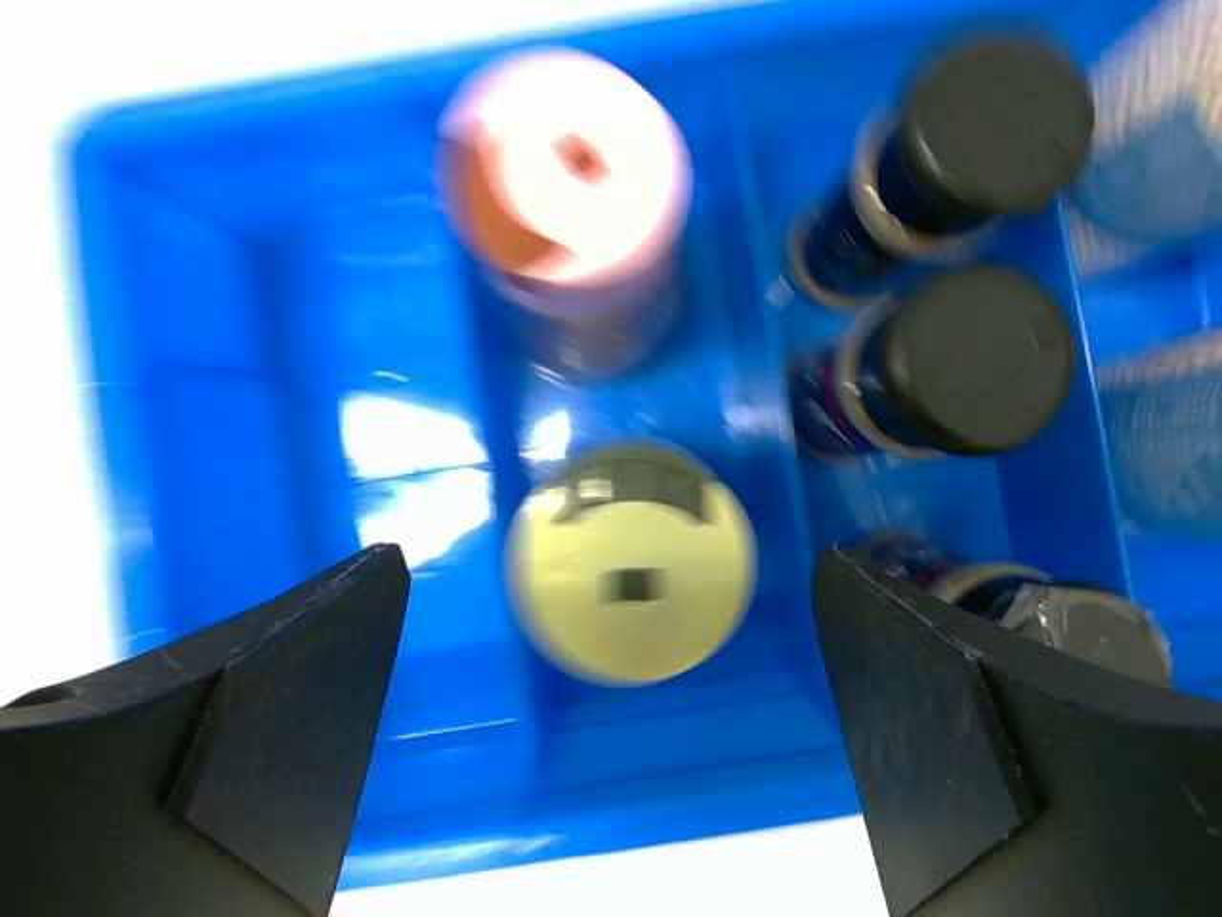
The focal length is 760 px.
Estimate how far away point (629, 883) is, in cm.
25.6
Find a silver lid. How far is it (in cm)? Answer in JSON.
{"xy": [1079, 631], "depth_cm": 14.5}
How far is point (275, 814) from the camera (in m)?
0.095
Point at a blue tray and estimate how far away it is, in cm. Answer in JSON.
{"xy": [249, 383], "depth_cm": 23.9}
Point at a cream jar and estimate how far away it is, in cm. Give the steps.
Position in the image: (631, 560)
Edge pixels: (631, 444), (631, 684)
Span in the image = 684 − 444 = 240 px
True span ≈ 4.7 cm
Distance from the camera = focal length × true span / span in the image = 760 × 4.7 / 240 = 14.9 cm
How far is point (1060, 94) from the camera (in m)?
0.151
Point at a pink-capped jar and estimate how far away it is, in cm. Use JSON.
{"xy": [564, 163], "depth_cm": 14.9}
